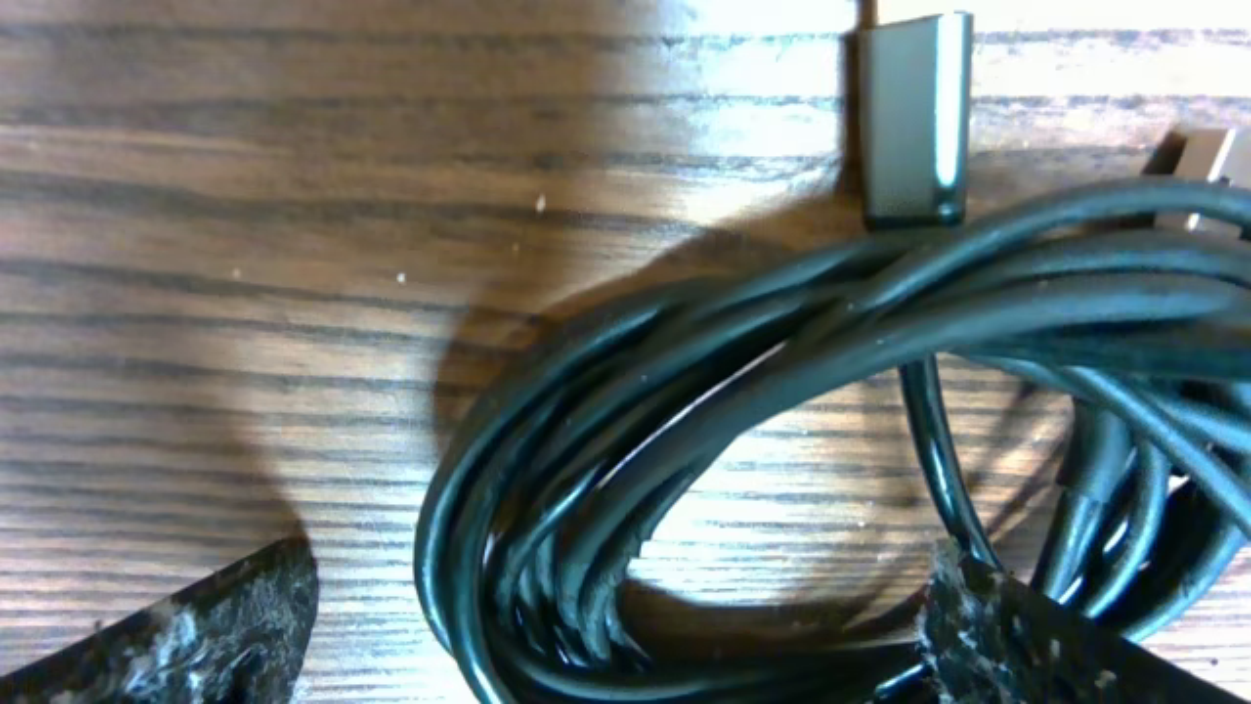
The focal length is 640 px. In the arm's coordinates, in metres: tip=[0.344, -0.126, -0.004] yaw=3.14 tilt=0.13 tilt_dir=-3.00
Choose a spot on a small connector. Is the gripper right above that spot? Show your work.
Small connector: pixel (1214, 163)
Spot straight below the gripper: (621, 578)
Gap right in the picture ≈ 0.072 m
Gap up in the picture ≈ 0.059 m
Picture right, in the arm's axes = (cos(yaw), sin(yaw)) = (cos(3.14), sin(3.14)) = (-1.000, 0.002)
Picture up, in the arm's axes = (-sin(yaw), cos(yaw)) = (-0.002, -1.000)
Move = gap right × picture right + gap up × picture up = 0.072 × (-1.000, 0.002) + 0.059 × (-0.002, -1.000) = (-0.072, -0.059) m
New position = tip + move = (0.344, -0.126) + (-0.072, -0.059) = (0.272, -0.185) m
Length of the move = √((-0.072)² + (-0.059)²) = 0.093 m
Lined up (within 0.02 m)? 0.093 ≥ 0.02, so no
